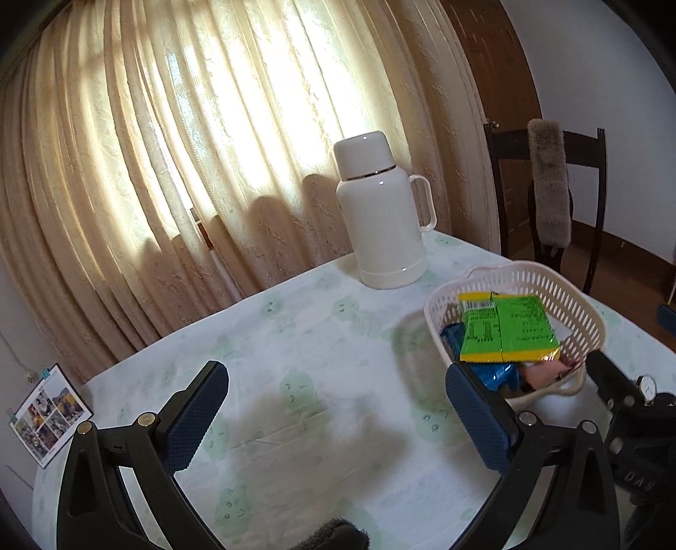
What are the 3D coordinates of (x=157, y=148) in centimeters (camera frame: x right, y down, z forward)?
(-58.0, -44.8, 60.2)

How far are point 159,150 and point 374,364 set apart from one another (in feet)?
2.86

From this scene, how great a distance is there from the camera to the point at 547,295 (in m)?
0.22

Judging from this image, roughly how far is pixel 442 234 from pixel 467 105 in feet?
2.66

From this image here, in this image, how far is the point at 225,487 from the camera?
0.642 feet

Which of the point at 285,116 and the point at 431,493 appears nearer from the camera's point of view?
the point at 431,493

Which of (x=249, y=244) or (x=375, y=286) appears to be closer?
(x=375, y=286)

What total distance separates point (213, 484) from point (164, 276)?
2.834ft

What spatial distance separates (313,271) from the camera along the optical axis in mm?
514

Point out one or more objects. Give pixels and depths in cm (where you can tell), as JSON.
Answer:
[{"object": "cream slotted basket", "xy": [568, 303]}, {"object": "tablecloth", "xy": [296, 339], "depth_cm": 38.4}, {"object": "white thermos jug", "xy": [382, 216], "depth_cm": 36.8}, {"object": "wristwatch", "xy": [647, 387]}]

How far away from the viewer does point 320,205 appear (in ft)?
3.11

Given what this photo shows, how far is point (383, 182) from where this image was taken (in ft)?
1.13

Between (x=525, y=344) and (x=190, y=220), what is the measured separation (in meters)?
0.91

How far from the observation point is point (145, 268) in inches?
30.66

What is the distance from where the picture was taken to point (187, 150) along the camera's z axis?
655mm

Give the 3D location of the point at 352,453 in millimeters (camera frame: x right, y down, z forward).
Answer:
(15, 156, 208)

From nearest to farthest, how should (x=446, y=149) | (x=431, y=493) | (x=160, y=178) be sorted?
(x=431, y=493) < (x=160, y=178) < (x=446, y=149)

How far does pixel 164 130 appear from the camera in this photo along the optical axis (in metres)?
0.60
